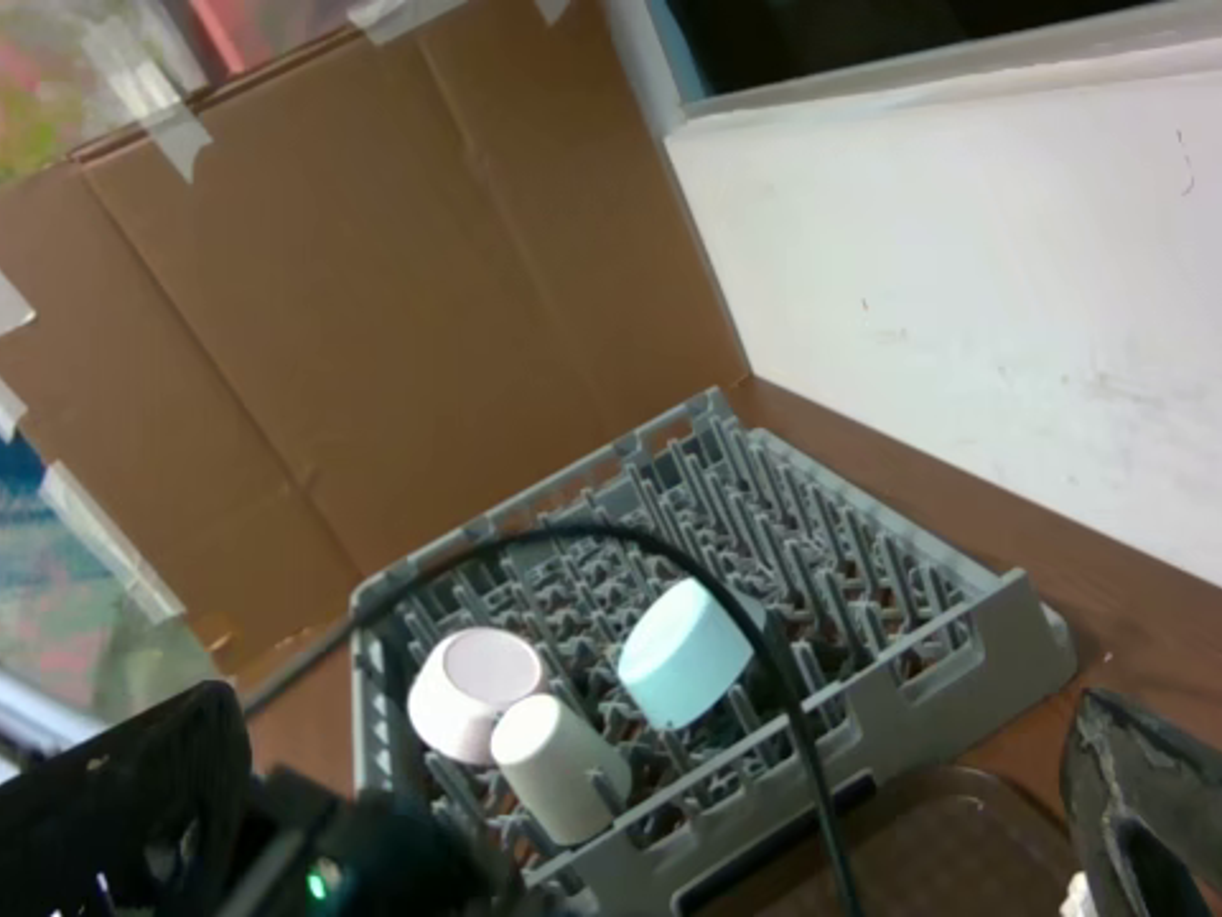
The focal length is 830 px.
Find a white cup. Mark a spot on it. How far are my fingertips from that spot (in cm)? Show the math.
Where the fingertips would meet: at (642, 758), depth ≈ 9.5 cm
White cup: at (484, 666), depth ≈ 67.1 cm
Forward = object depth − fingertip depth = 67.1 − 9.5 = 57.6 cm
Right of the fingertips ≈ -12.9 cm
Down from the fingertips ≈ 13.7 cm
Total distance = √(forward² + right² + down²) = √(57.6² + (-12.9)² + 13.7²) = 60.6 cm
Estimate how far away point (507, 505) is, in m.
0.912
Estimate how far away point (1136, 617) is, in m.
0.581
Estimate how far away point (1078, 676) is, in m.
0.561
